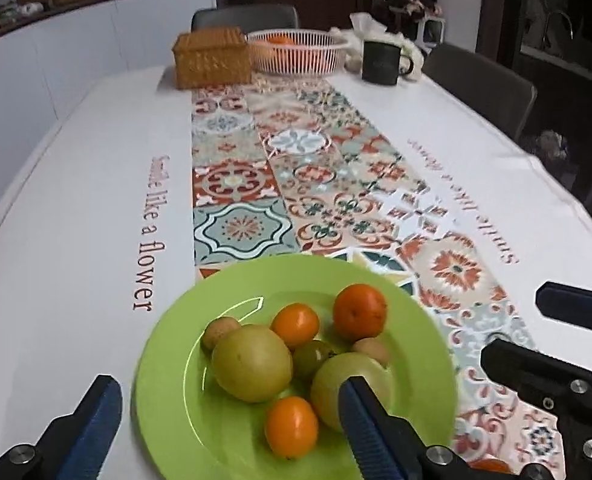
The patterned runner @ (265,177) lies at roughly 45cm from the camera.
Of pixel (444,130) and pixel (253,12), the more remote from the camera is pixel (253,12).
Measured point to point, pixel (57,67) and the patterned runner @ (265,177) are 167cm apart.
Given pixel (57,67) and pixel (471,180), the farther one from the lens is pixel (57,67).
Relative to pixel (367,280), pixel (435,186) is further back by 16cm.
